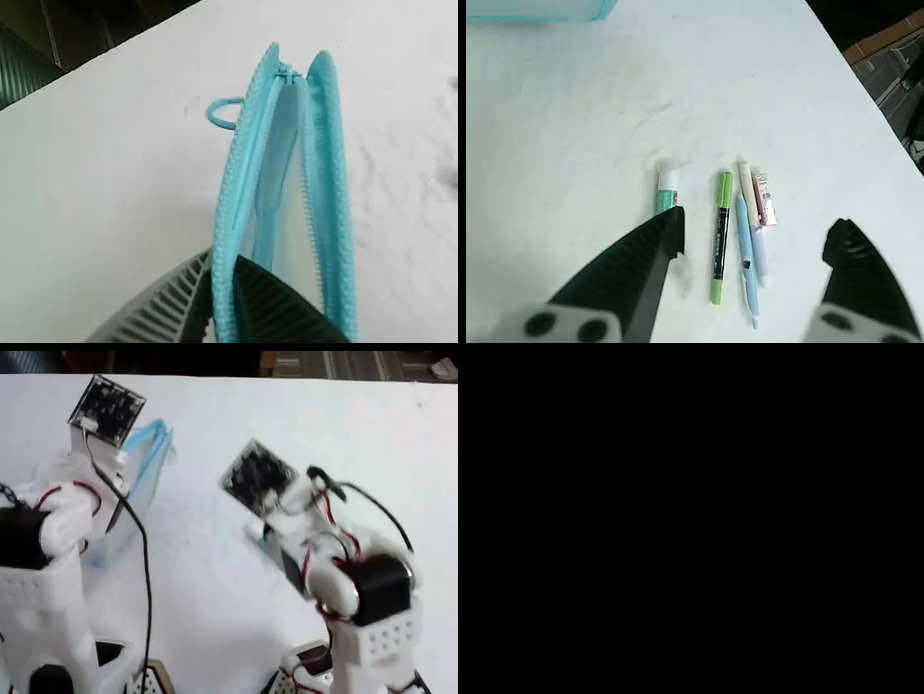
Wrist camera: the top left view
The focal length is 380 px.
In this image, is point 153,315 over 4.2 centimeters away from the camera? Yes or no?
Yes

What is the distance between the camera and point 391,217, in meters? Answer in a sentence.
Point 391,217 sits 0.327 meters from the camera.

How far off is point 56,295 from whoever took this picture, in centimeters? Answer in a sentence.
From where the picture was taken, point 56,295 is about 39.9 centimeters away.

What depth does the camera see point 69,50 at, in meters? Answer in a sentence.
Point 69,50 is at a depth of 1.296 meters.

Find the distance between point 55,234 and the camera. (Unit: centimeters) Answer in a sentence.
From the lens, point 55,234 is about 42.6 centimeters away.

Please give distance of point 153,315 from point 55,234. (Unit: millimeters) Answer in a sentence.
From point 153,315 to point 55,234 it is 373 millimeters.

